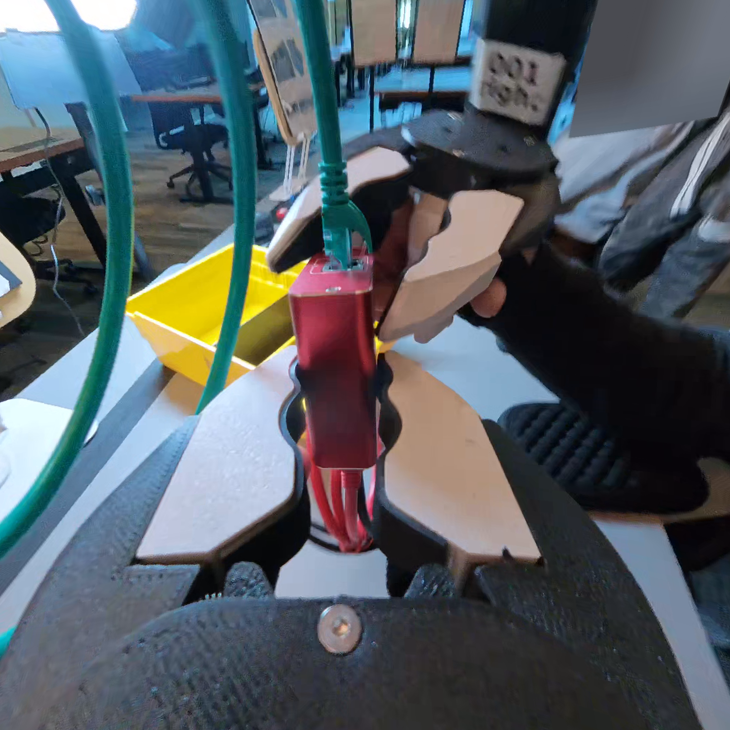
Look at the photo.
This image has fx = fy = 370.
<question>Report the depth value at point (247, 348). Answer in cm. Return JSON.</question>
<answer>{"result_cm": 47.6}</answer>
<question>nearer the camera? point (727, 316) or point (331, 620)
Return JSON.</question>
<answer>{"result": "point (331, 620)"}</answer>
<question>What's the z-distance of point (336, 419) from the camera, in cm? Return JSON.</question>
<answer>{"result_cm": 11.8}</answer>
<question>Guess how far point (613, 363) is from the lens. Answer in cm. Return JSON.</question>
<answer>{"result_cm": 31.5}</answer>
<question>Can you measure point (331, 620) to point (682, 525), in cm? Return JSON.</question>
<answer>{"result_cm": 46.7}</answer>
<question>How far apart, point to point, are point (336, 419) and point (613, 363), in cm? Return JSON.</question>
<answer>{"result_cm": 29.0}</answer>
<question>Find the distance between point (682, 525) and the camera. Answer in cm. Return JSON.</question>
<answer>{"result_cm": 37.3}</answer>
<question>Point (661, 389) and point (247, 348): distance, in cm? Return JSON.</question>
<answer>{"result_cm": 43.7}</answer>
